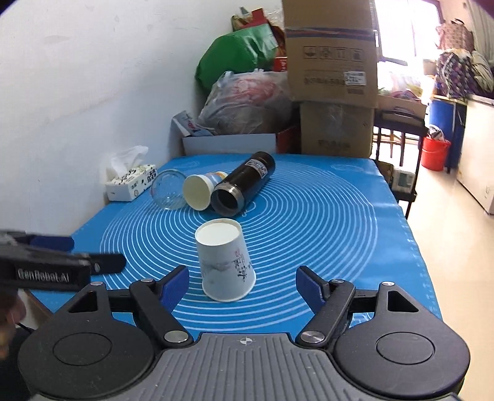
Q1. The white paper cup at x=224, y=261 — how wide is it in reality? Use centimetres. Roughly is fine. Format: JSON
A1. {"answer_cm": 6}

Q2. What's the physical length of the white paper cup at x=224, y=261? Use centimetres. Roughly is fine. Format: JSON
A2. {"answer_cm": 10}

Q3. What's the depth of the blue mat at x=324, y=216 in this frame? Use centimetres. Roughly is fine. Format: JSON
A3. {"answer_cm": 40}

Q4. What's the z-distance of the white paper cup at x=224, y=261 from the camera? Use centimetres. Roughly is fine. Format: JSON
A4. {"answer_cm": 24}

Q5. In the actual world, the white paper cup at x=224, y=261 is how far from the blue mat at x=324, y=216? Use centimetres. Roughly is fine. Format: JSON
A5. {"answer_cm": 23}

